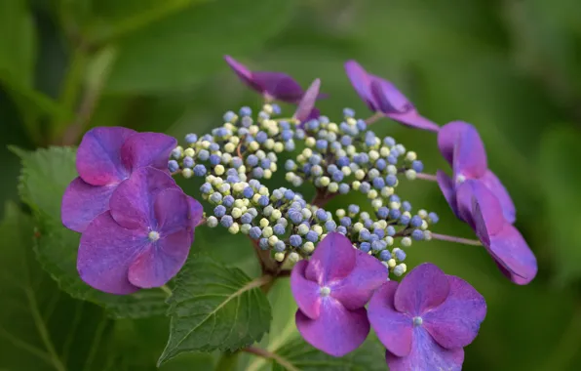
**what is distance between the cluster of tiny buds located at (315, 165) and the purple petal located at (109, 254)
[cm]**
5.6cm

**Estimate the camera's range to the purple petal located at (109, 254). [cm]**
25.0cm from the camera.

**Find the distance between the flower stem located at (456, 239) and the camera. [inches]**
The flower stem located at (456, 239) sits about 10.9in away.

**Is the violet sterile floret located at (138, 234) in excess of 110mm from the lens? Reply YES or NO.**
YES

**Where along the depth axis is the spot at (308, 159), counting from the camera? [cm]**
28.1cm, roughly.

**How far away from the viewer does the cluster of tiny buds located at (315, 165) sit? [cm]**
Close to 27.6cm.

